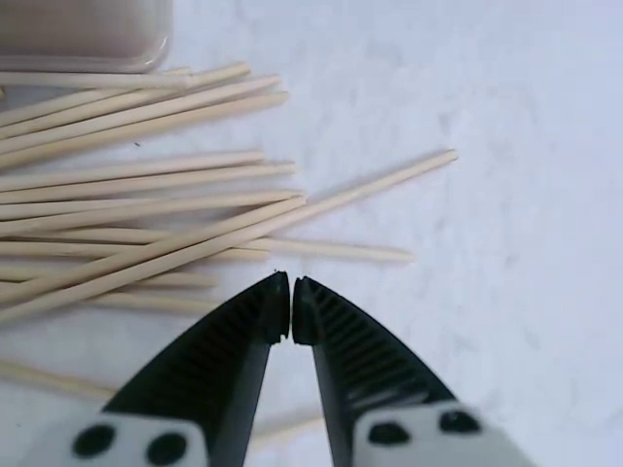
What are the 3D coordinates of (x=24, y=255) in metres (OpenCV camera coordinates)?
(-0.114, 0.008, 0.170)

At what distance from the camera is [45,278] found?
0.545 ft

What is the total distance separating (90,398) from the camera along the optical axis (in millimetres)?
163

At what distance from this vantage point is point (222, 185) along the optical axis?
0.610 ft

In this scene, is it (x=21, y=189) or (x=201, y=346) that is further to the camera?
(x=21, y=189)

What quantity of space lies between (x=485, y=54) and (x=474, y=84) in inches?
0.69

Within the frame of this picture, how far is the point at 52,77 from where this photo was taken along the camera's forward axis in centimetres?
17.7

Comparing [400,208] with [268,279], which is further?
[400,208]

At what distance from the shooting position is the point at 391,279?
0.619 ft

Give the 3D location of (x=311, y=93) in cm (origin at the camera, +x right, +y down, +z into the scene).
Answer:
(-0.4, -6.4, 20.0)

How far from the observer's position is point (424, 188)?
199 millimetres

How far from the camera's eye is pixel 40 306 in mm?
164

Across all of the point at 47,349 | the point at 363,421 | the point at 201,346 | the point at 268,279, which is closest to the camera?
the point at 363,421

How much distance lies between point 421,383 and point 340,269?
0.325 ft

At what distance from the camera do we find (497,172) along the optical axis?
0.673 ft

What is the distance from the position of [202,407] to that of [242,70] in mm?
154

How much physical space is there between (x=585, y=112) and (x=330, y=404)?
0.204 meters

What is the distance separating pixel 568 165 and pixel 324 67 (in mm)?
125

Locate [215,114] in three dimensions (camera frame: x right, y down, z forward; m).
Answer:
(-0.045, -0.052, 0.190)

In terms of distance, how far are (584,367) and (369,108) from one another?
150mm

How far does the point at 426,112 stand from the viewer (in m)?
0.206

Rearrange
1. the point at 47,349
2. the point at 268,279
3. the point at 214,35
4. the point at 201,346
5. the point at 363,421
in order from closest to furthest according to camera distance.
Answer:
the point at 363,421 → the point at 201,346 → the point at 268,279 → the point at 47,349 → the point at 214,35

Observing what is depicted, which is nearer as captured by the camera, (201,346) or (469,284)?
(201,346)
